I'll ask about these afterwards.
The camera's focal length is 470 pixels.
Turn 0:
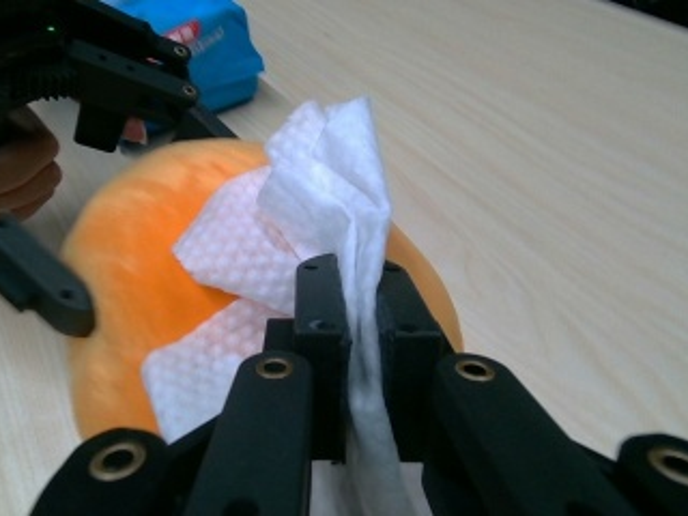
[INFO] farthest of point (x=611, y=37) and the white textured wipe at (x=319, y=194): Point (x=611, y=37)
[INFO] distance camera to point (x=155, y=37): 19.5cm
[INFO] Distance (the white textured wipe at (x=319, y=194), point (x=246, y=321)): 3.8cm
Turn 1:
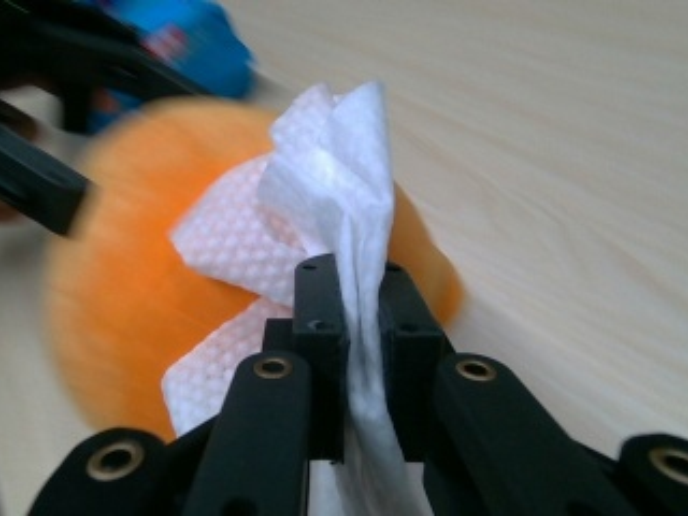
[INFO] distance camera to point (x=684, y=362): 17.2cm
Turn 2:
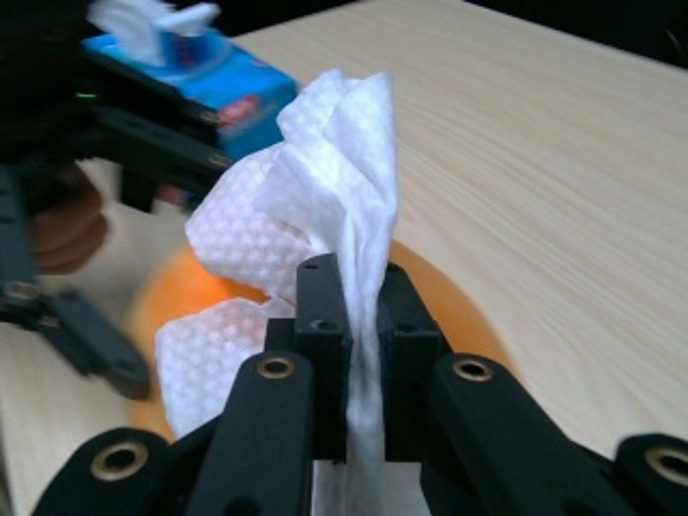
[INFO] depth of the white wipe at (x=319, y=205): 10.7cm
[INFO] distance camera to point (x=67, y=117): 16.8cm
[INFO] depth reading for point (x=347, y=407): 8.0cm
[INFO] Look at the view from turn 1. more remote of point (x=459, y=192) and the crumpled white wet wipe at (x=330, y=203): Point (x=459, y=192)
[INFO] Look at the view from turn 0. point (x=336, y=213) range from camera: 10.6cm
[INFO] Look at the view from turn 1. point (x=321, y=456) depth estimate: 7.7cm
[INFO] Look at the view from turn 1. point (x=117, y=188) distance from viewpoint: 13.5cm
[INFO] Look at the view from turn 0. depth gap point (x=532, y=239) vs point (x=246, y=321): 14.4cm
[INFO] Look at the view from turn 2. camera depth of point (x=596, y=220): 31.4cm
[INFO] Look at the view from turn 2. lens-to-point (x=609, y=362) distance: 24.0cm
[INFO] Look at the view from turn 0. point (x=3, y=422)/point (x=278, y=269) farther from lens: Point (x=3, y=422)
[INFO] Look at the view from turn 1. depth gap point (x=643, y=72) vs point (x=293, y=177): 16.4cm
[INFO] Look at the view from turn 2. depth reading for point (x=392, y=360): 7.6cm
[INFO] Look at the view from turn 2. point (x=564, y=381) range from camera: 23.2cm
